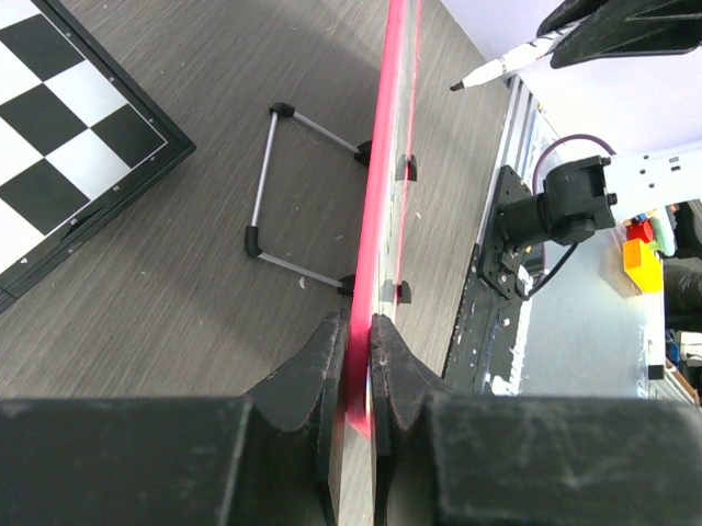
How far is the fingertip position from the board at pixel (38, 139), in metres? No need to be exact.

0.26 metres away.

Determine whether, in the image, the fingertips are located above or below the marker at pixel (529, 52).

The fingertips appear below the marker at pixel (529, 52) in the image.

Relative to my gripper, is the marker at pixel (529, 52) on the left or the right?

Confirmed: right.

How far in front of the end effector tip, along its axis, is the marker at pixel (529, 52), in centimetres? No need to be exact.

16 centimetres more.

